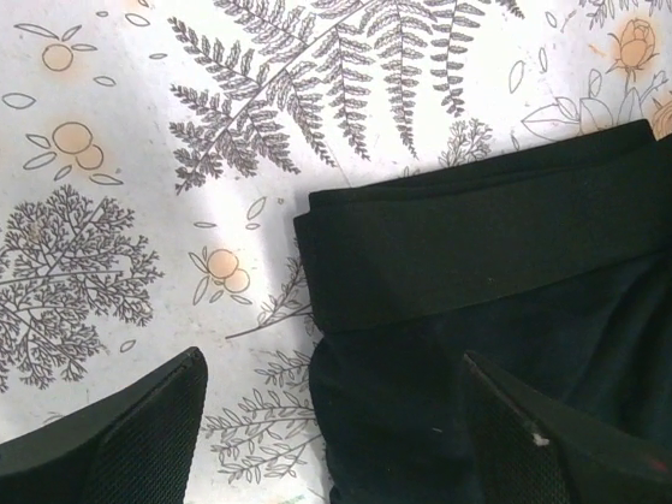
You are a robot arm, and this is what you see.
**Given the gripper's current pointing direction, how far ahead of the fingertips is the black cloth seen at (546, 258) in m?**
about 0.043m

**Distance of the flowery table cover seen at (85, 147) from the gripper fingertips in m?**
about 0.102m

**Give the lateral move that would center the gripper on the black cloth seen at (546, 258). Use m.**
right by 0.073m

